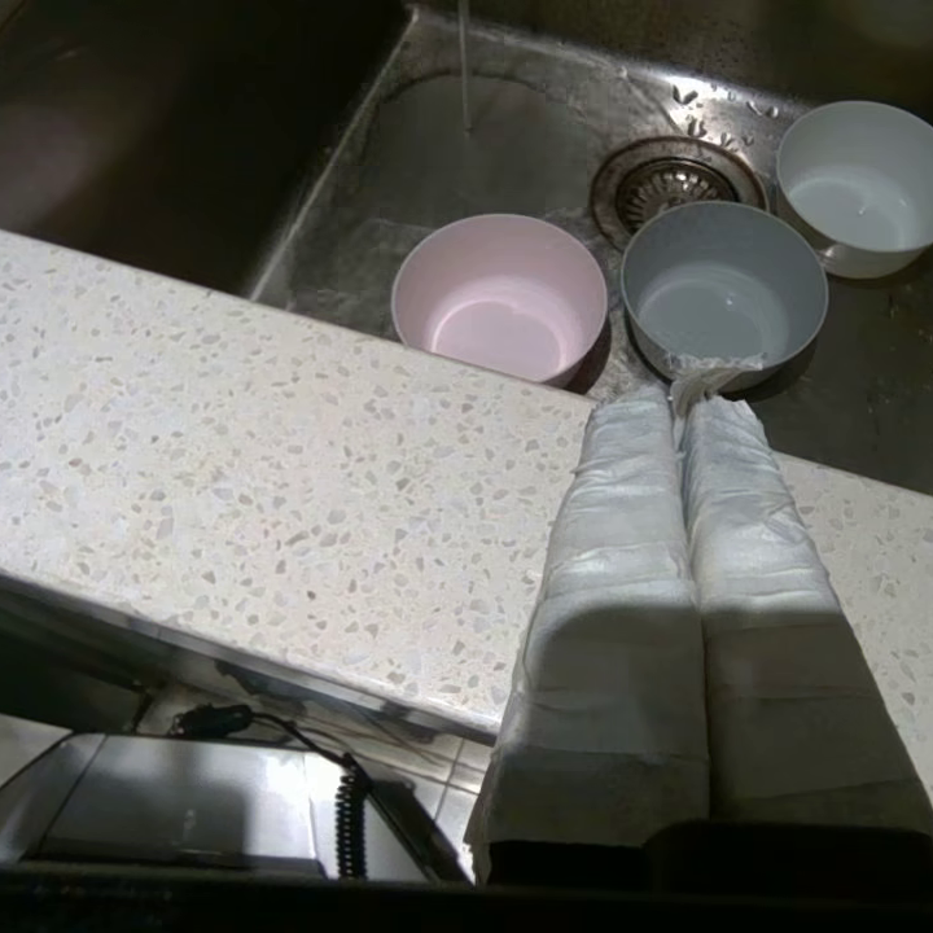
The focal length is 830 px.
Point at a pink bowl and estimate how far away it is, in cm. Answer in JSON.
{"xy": [499, 298], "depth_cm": 51.9}
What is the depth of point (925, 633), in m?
0.226
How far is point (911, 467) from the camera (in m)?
0.474
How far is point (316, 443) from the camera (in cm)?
24.5
